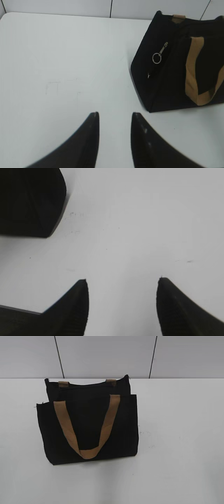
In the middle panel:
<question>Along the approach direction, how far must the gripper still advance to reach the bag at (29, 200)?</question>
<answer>218 mm or so.</answer>
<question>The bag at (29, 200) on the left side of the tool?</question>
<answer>yes</answer>
